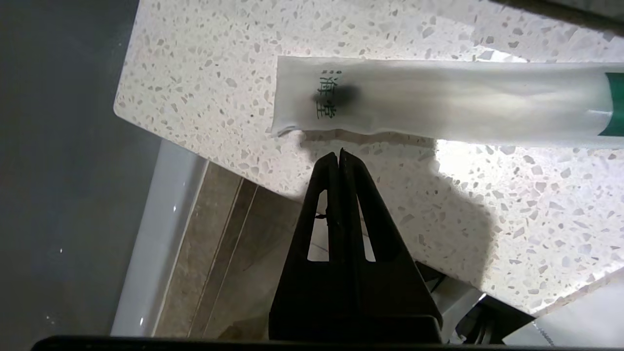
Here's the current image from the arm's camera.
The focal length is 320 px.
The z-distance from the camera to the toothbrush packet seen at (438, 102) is 140 mm.
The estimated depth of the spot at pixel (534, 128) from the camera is 129 mm.
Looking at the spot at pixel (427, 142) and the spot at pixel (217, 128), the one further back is the spot at pixel (217, 128).
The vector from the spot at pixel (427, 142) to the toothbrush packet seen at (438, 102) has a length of 18 mm.
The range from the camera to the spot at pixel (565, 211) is 133 mm.
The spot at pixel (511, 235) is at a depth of 140 mm.
